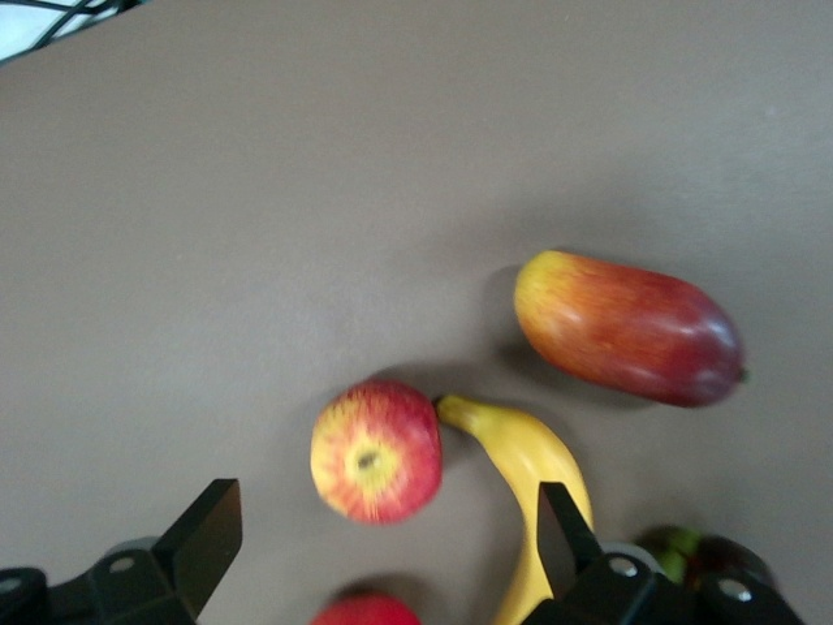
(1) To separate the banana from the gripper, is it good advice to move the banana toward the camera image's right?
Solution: yes
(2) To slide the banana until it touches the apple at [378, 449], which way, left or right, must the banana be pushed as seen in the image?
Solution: left
